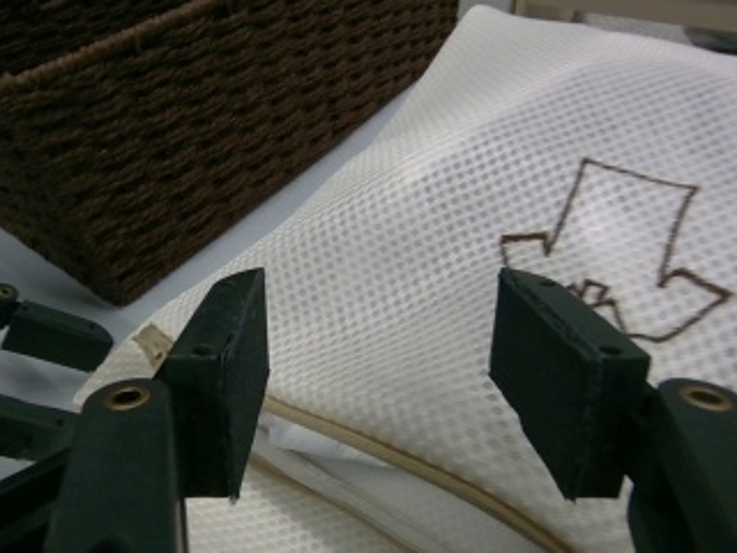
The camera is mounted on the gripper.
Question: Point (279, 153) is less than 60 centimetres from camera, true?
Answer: Yes

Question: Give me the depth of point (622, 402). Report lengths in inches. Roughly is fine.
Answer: 3 inches

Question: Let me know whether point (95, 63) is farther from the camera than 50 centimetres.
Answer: No

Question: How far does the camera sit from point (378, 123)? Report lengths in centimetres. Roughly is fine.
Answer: 37 centimetres

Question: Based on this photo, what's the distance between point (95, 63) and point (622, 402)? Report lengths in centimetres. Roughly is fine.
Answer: 22 centimetres

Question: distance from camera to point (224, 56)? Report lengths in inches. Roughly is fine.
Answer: 10 inches

